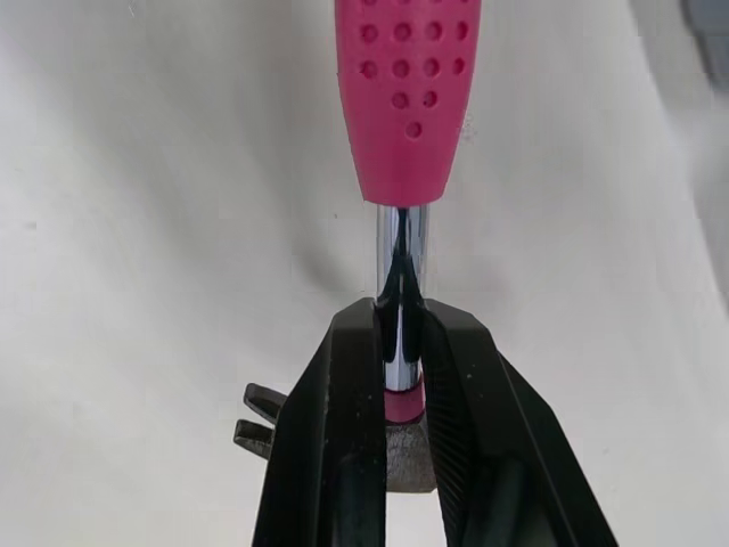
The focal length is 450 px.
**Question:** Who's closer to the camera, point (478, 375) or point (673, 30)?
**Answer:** point (478, 375)

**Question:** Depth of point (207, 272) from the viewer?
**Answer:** about 140 mm

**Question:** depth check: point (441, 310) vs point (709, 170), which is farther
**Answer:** point (709, 170)

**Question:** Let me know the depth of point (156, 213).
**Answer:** about 132 mm

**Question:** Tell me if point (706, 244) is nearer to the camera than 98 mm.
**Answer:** no

